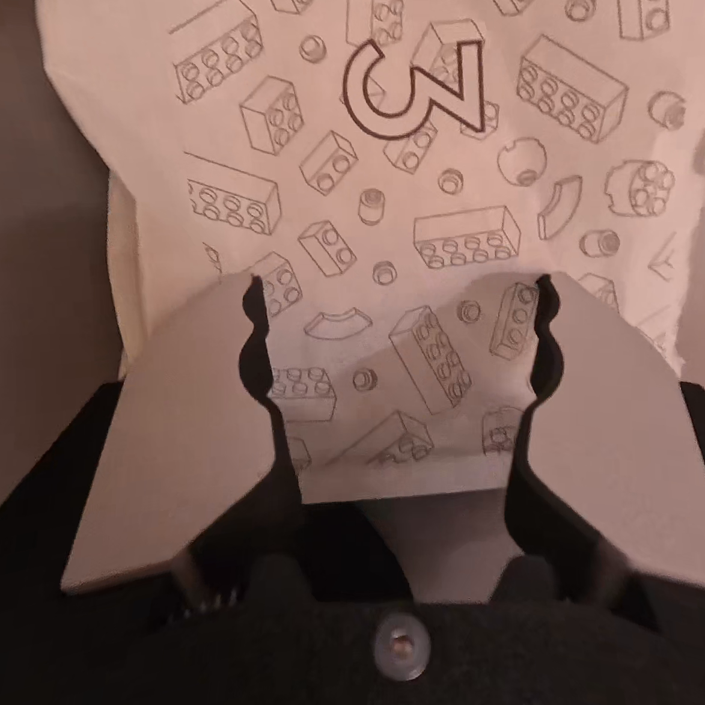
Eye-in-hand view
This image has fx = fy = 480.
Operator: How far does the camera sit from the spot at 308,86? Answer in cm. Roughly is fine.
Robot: Roughly 12 cm from the viewpoint.
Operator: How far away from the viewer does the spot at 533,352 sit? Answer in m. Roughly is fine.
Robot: The camera is 0.13 m from the spot at 533,352.
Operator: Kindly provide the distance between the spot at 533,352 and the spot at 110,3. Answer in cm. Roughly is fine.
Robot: Just about 14 cm.
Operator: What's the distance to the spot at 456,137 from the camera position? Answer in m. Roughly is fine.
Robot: Depth: 0.12 m.
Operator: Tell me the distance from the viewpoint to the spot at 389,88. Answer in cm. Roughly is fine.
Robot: The depth is 12 cm.
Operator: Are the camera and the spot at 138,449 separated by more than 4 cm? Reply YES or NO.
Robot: YES
